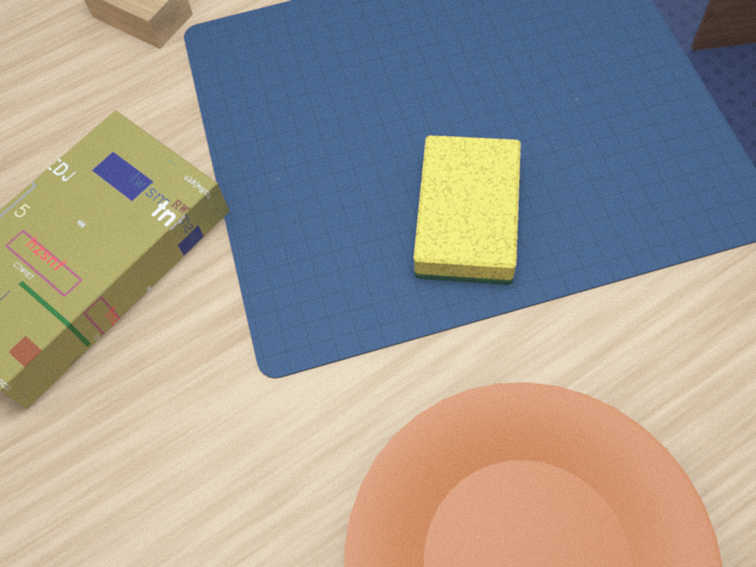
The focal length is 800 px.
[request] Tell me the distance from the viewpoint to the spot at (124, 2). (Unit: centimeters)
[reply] 60.6 cm
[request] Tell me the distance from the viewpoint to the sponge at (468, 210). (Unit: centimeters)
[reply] 50.5 cm
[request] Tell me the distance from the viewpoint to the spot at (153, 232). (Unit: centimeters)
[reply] 50.1 cm
